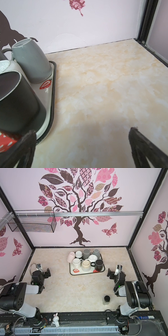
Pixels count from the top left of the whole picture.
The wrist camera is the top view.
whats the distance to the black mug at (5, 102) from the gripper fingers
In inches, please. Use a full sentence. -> The separation between the fingertips and the black mug at (5, 102) measures 4.2 in.
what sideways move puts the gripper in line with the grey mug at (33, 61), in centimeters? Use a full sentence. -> The off-center distance of the grey mug at (33, 61) from the gripper centerline is 12.6 cm to the left.
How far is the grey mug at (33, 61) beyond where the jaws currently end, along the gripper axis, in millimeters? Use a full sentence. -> The along-axis distance from the fingertips to the grey mug at (33, 61) works out to 182 mm.
